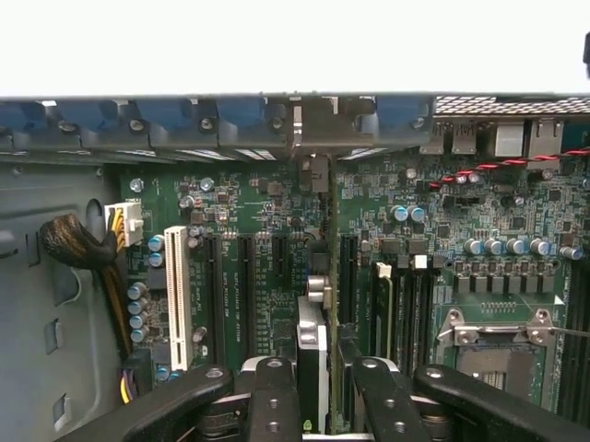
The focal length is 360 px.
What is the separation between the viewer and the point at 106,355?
0.210 metres

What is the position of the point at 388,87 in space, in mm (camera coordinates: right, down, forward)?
(17, -25, 65)

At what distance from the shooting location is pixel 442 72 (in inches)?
2.53

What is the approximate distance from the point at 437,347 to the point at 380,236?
0.080 m

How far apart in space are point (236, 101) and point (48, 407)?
0.547 ft

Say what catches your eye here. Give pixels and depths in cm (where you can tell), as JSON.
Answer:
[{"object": "motherboard", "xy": [257, 198], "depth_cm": 21.6}, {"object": "gpu", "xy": [314, 313]}]

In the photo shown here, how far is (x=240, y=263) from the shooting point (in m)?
0.218

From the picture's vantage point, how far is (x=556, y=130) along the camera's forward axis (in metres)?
0.183

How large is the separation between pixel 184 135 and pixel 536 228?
0.701 ft

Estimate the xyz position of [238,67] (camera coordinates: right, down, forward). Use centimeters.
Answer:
(-1.0, -2.8, 6.3)

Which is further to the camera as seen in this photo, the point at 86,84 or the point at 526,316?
the point at 526,316

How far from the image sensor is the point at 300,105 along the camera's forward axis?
0.104m

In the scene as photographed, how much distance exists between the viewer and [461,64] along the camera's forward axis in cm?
6.4

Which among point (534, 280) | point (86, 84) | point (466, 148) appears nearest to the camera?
point (86, 84)

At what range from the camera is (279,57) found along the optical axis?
0.207ft

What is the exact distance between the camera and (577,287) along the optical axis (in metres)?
0.222

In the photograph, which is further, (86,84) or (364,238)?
(364,238)

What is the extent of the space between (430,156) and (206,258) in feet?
0.473
